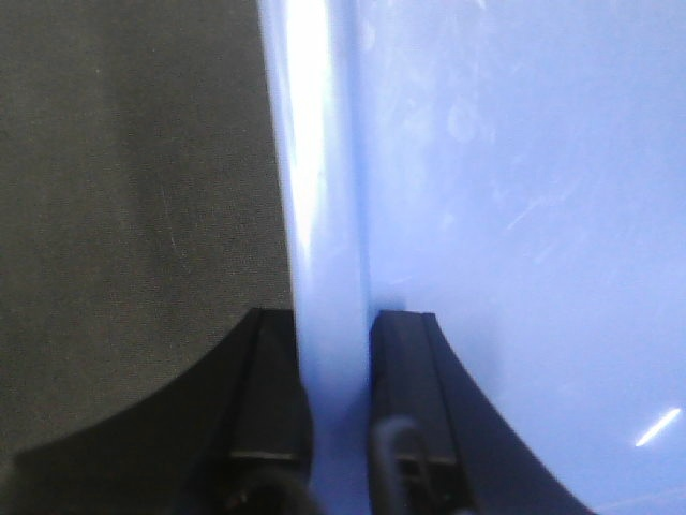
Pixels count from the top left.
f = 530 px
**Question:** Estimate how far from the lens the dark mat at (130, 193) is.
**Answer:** 38.4 cm

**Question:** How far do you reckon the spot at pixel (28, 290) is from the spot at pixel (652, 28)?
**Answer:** 38.2 cm

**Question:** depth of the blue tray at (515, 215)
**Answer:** 14.0 cm

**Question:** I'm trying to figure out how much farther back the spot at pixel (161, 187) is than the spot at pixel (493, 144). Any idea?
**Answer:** 24.3 cm

